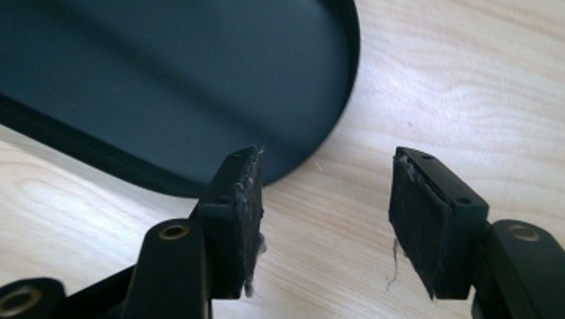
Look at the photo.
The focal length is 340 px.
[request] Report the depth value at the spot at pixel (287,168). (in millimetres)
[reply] 189 millimetres, roughly.
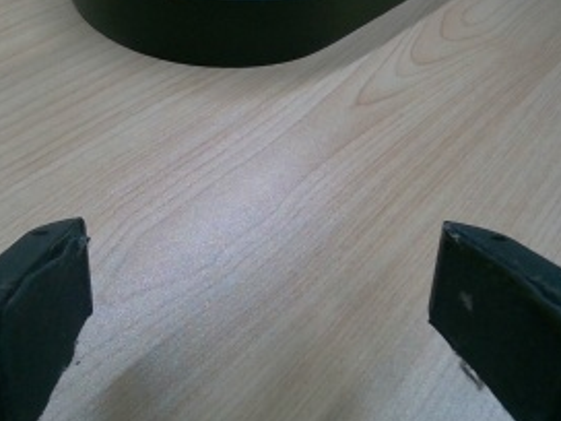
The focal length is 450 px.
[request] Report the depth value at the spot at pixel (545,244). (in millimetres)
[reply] 174 millimetres, roughly.
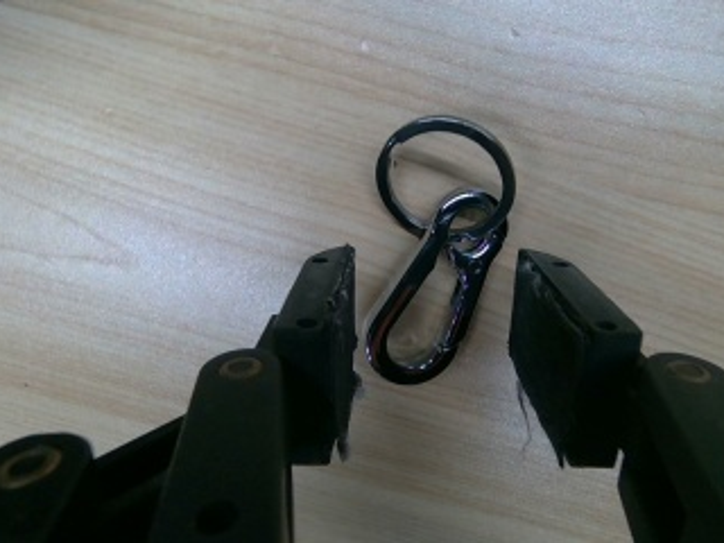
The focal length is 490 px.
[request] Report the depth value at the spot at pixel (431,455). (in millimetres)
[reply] 127 millimetres, roughly.
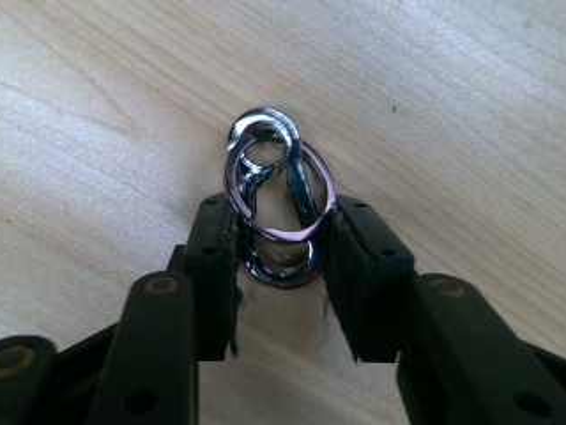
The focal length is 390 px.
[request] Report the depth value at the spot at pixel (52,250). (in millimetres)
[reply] 104 millimetres, roughly.
